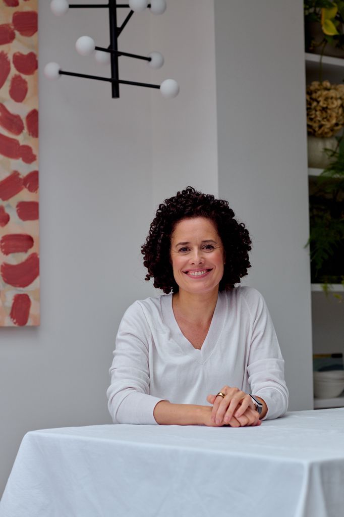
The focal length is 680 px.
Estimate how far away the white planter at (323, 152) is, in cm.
299.0
